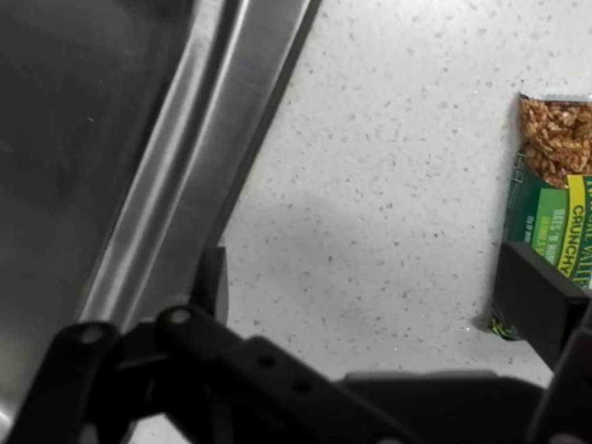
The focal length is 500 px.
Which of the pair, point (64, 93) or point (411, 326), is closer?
point (411, 326)

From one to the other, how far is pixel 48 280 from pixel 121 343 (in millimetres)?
321

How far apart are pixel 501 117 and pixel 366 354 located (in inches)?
5.76

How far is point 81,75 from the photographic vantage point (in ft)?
1.116

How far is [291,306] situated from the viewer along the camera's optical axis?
0.275m

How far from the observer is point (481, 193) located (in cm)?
26.6

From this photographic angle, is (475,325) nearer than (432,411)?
No

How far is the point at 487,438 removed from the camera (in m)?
0.083

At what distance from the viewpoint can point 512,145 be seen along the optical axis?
258 mm

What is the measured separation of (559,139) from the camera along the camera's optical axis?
0.808 feet

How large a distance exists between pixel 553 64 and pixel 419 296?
13.5 cm

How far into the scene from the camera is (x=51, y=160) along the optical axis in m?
0.357

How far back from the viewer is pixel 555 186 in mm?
244

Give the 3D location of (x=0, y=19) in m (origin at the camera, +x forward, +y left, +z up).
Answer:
(0.323, 0.199, 0.137)

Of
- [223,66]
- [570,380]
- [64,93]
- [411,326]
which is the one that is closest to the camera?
[570,380]

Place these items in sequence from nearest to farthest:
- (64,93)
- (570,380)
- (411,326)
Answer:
(570,380) < (411,326) < (64,93)

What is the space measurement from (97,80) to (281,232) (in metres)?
0.187

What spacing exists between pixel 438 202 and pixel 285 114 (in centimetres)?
9.3

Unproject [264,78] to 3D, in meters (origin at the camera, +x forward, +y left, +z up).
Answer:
(0.230, 0.015, 0.067)

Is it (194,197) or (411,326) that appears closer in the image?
(194,197)

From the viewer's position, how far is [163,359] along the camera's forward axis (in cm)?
10.7

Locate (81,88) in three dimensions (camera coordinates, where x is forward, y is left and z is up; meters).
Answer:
(0.343, 0.152, 0.094)

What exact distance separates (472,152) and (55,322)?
337mm
